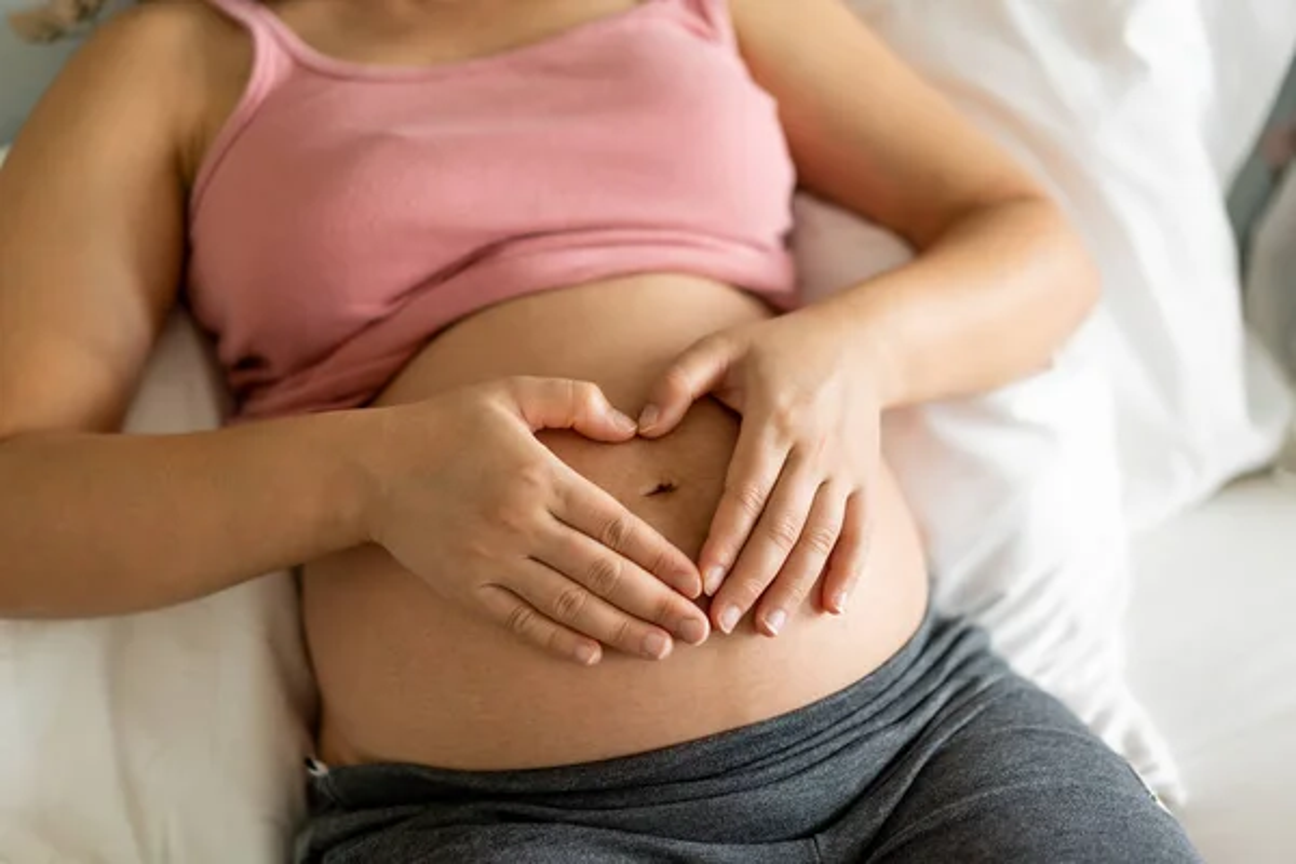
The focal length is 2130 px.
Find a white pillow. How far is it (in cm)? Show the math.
Position in the image: (1014, 508)
Opposite edges: (806, 197), (1178, 798)
Span in pixels = √((1178 − 806)² + (798 − 197)²) = 707 px
Real span ≈ 38.0 cm
Distance = focal length × real span ÷ span in pixels = 2130 × 38.0 ÷ 707 = 114.5 cm
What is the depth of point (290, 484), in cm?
100.5
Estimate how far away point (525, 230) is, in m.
1.091
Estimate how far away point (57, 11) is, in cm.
117.1
